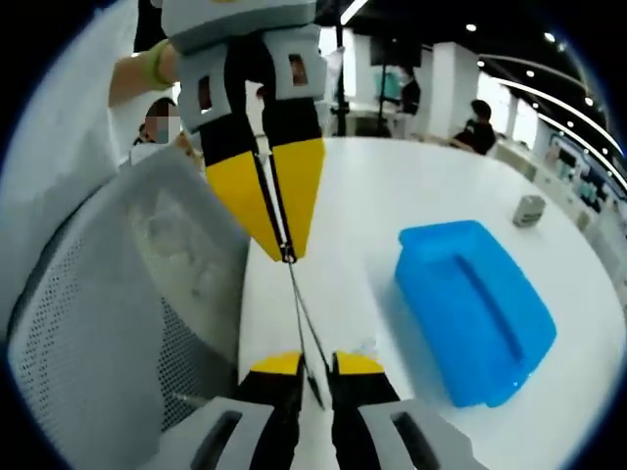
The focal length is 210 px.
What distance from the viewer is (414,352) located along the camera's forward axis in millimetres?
147

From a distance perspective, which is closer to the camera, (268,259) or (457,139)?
(268,259)

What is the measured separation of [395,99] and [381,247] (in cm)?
175.2

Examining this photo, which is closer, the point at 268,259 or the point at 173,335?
the point at 173,335

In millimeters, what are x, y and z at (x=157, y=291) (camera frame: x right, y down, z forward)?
(-130, 34, 131)

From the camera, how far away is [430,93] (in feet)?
8.76

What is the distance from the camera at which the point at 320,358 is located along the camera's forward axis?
15.0 centimetres

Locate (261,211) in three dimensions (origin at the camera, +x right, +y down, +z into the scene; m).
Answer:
(-0.021, -0.014, 0.077)

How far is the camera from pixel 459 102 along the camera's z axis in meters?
2.14

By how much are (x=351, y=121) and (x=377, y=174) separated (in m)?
2.34

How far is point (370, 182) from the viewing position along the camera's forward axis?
0.37 metres

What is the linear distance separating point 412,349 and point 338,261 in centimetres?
12.0

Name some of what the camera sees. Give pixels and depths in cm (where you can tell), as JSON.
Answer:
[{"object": "grey mesh chair", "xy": [108, 323]}, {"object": "thin silver metal tweezers", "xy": [301, 333], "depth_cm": 16.6}]

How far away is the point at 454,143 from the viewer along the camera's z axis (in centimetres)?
144.8

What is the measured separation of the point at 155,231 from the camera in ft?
0.48

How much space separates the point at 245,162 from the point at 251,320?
14.5cm

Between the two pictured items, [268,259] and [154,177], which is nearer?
[154,177]

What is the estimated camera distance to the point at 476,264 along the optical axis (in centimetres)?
19.2
